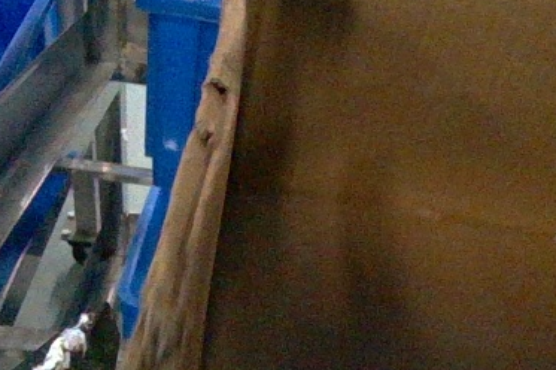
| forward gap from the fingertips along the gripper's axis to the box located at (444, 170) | 303 mm |
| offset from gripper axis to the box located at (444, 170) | right by 78 mm, then down by 142 mm |
